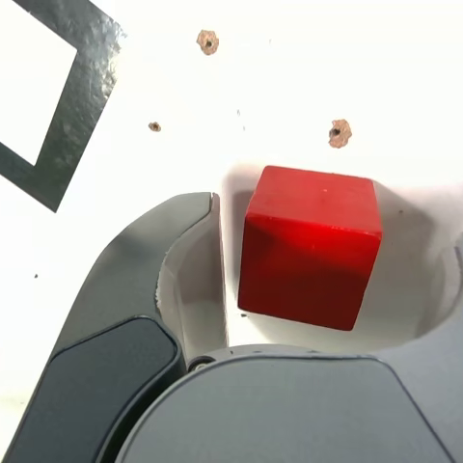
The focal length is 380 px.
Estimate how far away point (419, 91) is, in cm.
11.8
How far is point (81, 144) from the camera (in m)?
0.162
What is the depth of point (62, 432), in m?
0.058
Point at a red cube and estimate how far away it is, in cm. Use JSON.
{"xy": [312, 238], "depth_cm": 11.0}
